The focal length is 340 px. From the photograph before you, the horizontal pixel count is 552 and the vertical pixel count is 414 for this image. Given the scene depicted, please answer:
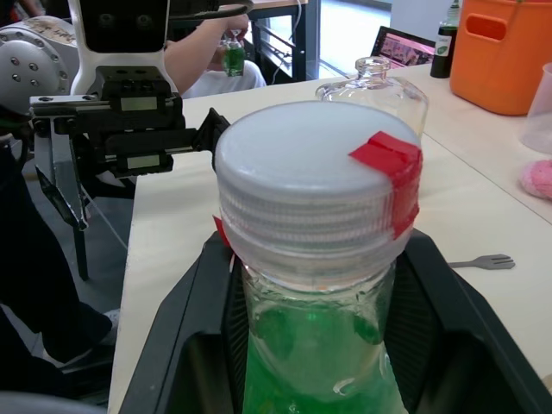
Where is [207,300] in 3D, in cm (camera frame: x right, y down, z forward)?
(-1.2, 1.7, 6.1)

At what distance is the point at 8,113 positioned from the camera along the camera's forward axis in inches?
8.93

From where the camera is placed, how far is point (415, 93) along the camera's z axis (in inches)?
11.43

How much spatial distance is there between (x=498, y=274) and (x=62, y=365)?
41.30 inches

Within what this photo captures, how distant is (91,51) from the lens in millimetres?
169

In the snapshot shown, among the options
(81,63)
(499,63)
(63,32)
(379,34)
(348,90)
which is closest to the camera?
(81,63)

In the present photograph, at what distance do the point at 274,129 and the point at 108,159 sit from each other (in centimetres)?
13.8

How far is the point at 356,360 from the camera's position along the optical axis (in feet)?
0.251

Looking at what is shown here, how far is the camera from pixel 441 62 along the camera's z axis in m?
0.648

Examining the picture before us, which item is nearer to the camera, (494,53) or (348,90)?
(348,90)

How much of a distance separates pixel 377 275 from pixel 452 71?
63.5 cm

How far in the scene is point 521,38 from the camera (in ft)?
1.462

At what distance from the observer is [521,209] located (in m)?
0.342

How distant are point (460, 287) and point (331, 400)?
42 mm

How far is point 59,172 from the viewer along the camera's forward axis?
0.153 m

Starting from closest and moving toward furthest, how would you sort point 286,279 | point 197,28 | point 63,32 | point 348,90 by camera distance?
point 286,279 → point 63,32 → point 348,90 → point 197,28

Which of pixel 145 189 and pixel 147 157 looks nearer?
pixel 147 157

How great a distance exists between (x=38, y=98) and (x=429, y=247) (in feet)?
0.609

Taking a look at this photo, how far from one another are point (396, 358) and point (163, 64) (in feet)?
0.622

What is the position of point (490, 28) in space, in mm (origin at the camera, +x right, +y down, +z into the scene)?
(311, -256, 487)

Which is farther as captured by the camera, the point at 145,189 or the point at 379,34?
the point at 379,34

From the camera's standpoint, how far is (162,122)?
18.4 cm

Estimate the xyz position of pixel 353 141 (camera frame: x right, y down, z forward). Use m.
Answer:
(0.014, -0.012, 0.064)
